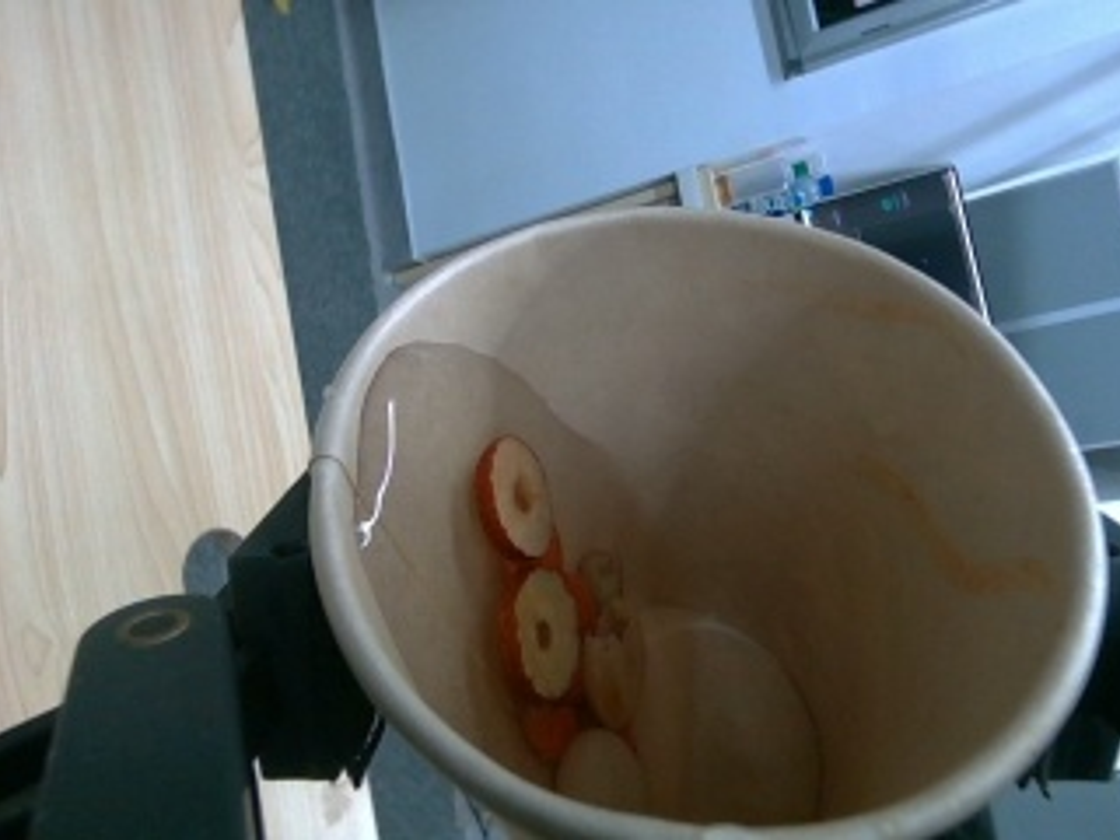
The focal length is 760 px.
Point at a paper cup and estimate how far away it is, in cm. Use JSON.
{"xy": [782, 418], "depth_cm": 11.3}
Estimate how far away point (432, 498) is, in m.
0.09
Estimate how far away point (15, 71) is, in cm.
35.4
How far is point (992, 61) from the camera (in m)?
1.26
